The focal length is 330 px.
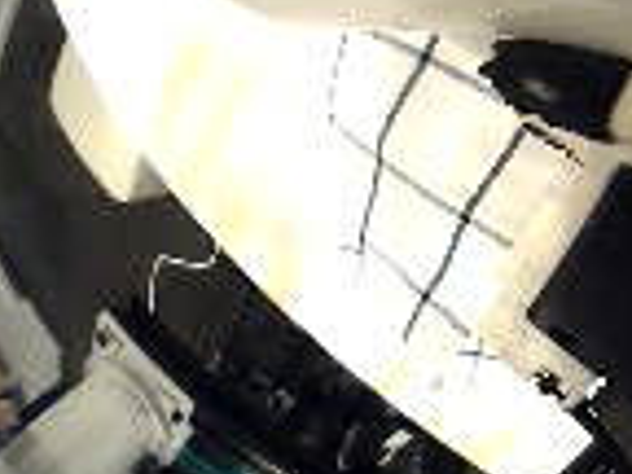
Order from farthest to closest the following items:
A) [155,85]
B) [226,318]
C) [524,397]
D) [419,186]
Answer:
[226,318], [155,85], [524,397], [419,186]

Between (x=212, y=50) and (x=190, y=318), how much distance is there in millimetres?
1072

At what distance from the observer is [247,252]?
31.7 cm

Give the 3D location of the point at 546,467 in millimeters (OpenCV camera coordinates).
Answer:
(213, 242, 239)

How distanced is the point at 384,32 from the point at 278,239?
19.6 centimetres

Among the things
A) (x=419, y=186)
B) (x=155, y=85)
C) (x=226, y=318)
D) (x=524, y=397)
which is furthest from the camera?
(x=226, y=318)

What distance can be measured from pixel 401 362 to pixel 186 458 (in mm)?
292

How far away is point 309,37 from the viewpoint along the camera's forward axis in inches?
9.83

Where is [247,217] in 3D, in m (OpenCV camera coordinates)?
(-0.062, -0.018, 0.314)

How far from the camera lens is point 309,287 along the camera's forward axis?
0.989ft

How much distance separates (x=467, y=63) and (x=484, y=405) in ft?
0.919

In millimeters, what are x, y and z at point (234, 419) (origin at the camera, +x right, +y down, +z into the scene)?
(-90, 175, 316)

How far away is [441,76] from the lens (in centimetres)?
13.5

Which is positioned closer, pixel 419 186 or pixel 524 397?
pixel 419 186

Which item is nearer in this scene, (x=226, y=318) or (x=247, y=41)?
(x=247, y=41)

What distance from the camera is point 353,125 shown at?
182mm

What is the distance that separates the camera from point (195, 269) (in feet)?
3.777

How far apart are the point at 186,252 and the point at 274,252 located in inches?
36.25

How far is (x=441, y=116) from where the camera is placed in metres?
0.141

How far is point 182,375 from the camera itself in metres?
0.318

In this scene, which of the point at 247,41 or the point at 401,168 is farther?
the point at 247,41

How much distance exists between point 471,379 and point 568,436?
0.122 meters

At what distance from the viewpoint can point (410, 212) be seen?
0.549ft
